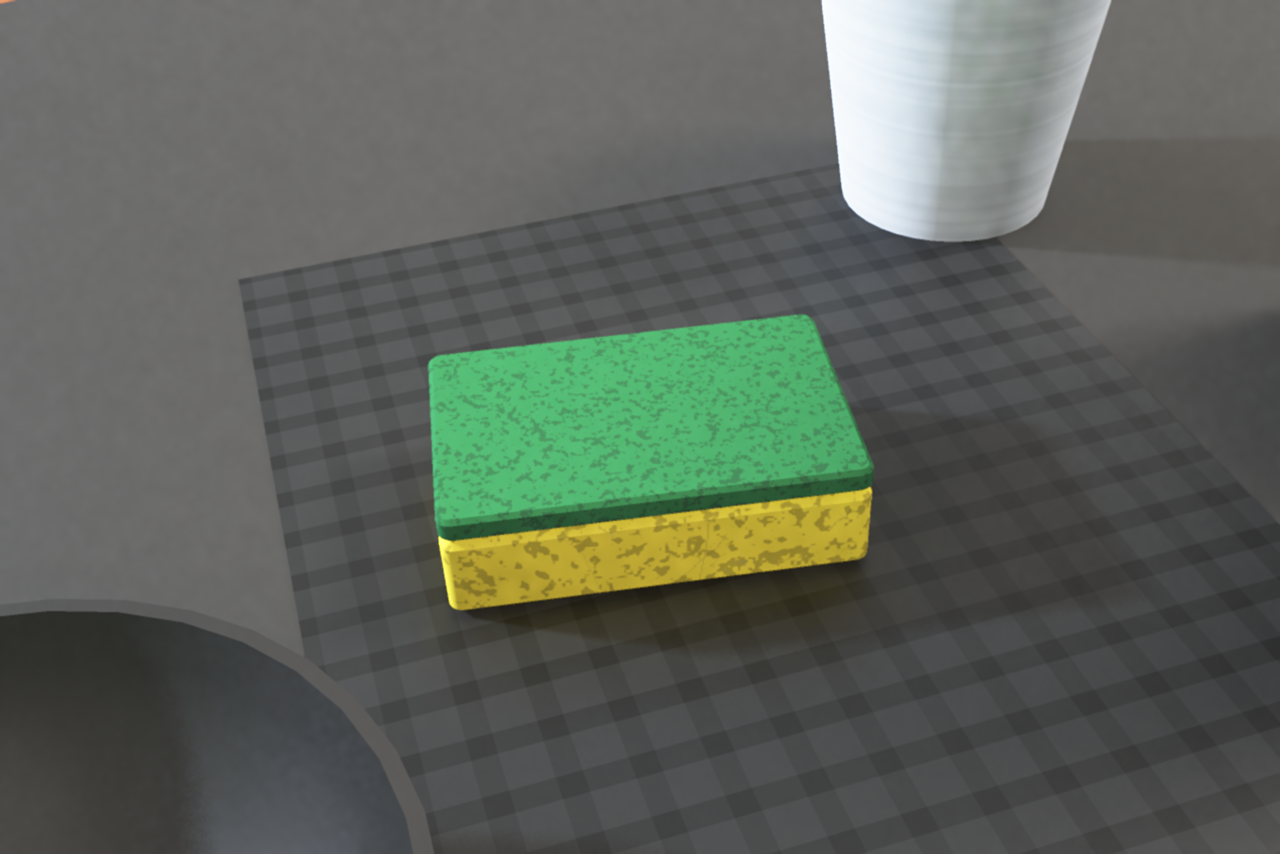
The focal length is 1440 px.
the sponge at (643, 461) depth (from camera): 12 inches.
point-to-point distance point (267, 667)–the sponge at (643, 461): 4 inches.
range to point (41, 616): 10 inches.
